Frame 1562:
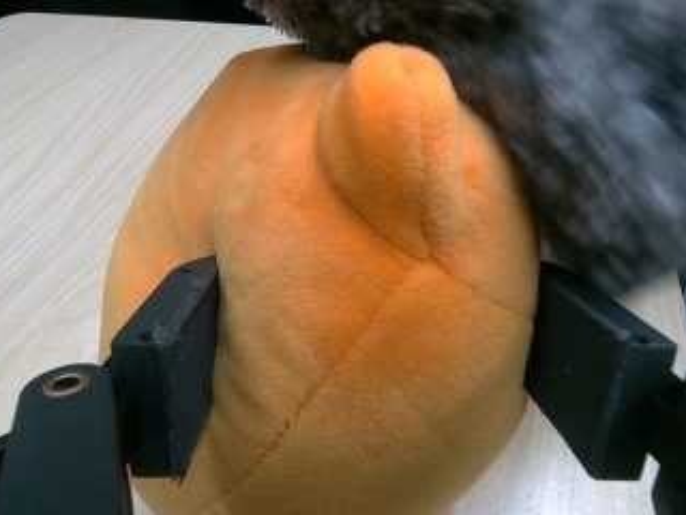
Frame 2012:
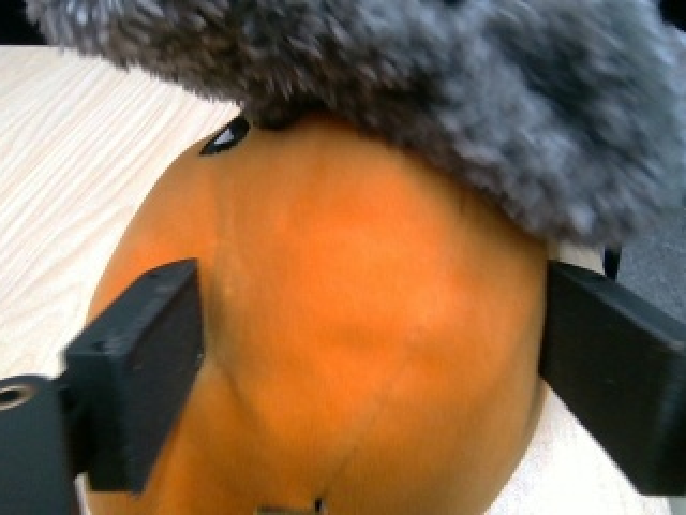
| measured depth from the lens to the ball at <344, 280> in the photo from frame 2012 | 7.0 cm. |
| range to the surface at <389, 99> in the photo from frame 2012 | 7.3 cm. |
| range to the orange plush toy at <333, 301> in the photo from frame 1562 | 7.3 cm. |
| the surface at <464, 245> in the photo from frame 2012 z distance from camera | 7.3 cm. |
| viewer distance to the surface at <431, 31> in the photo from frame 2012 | 7.4 cm. |
